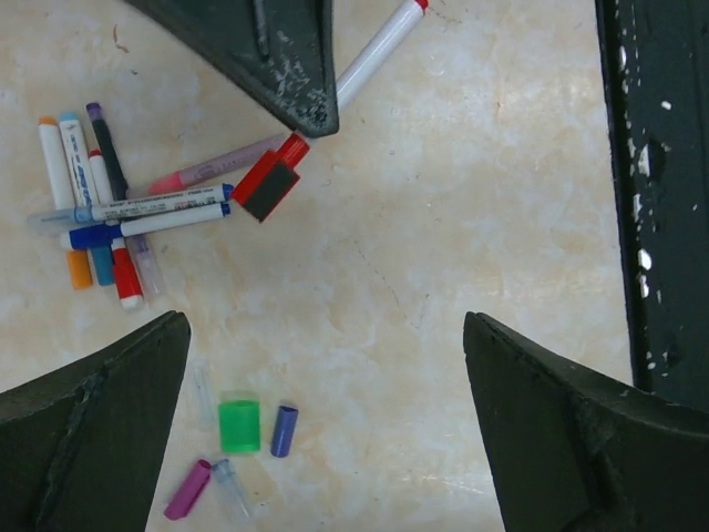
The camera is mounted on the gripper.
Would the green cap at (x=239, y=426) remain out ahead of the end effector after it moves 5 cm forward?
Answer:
Nope.
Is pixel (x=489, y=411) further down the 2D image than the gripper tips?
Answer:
Yep.
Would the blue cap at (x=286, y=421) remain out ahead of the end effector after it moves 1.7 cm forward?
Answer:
Yep.
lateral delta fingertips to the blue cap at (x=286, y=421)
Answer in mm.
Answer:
24 mm left.
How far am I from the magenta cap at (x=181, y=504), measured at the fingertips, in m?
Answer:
Roughly 0.230 m.
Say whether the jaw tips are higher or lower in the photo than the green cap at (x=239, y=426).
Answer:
Higher.
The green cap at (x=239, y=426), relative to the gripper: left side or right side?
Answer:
Left.
